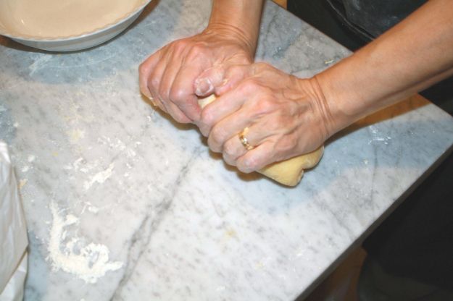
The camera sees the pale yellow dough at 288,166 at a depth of 25.6 inches.
